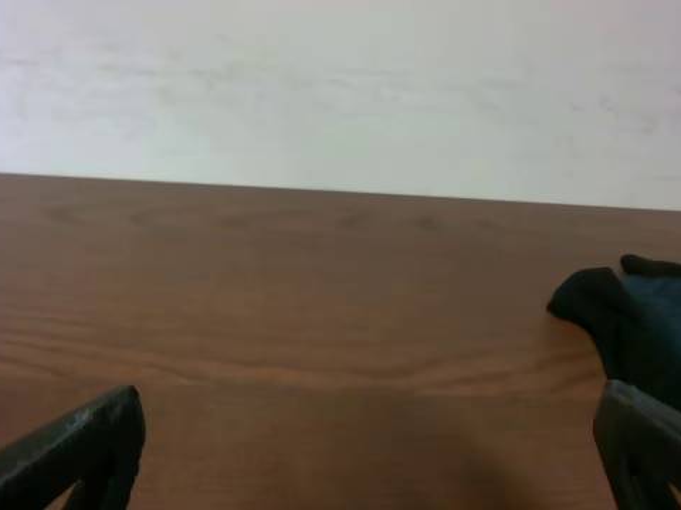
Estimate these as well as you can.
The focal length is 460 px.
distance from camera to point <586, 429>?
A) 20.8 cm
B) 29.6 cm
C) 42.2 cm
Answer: B
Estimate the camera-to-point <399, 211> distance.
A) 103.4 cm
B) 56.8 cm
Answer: B
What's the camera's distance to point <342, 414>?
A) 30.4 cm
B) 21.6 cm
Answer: A
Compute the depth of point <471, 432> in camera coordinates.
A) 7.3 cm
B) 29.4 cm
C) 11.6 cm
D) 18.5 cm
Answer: B
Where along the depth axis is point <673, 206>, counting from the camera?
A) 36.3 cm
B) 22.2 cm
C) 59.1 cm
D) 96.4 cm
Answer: C
